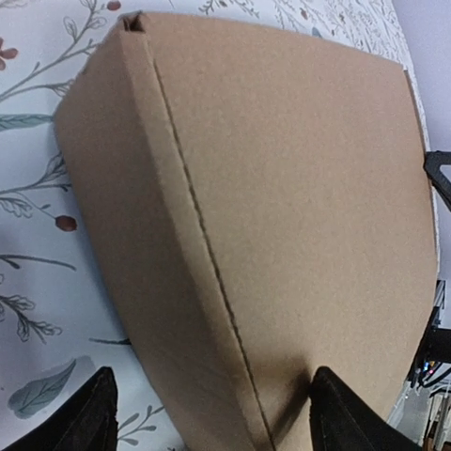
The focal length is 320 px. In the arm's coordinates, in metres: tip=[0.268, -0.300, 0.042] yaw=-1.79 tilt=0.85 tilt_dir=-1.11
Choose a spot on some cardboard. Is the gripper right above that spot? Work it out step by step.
Cardboard: at (244, 159)
Where the gripper would land: (214, 386)
Error right in the image ≈ -0.007 m (measured parallel to the ground, though from here the point appears right of the landing spot)
Error up in the image ≈ 0.067 m
Image right, in the arm's axes = (cos(yaw), sin(yaw)) = (cos(-1.79), sin(-1.79)) = (-0.217, -0.976)
Image up, in the arm's axes = (-sin(yaw), cos(yaw)) = (0.976, -0.217)
Move = error right · image right + error up · image up = -0.007 · (-0.217, -0.976) + 0.067 · (0.976, -0.217) = (0.067, -0.008) m
Goal = tip + move = (0.268, -0.300) + (0.067, -0.008) = (0.335, -0.308) m
Distance to move = √(0.067² + (-0.008)²) = 0.067 m
Lined up (within 0.02 m)? 0.067 ≥ 0.02, so no
